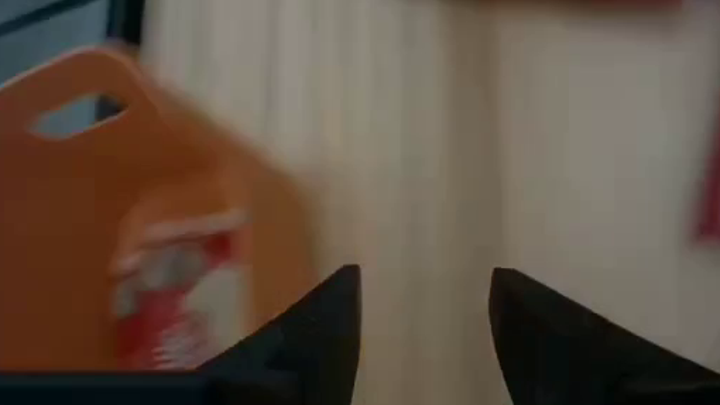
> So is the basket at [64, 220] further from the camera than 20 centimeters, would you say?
yes
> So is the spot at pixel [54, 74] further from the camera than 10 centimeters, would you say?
yes
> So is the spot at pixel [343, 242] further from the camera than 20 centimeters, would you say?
yes
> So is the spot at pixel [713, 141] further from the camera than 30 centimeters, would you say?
no
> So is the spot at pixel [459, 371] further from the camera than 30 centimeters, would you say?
no
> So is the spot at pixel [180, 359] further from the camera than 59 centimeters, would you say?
no
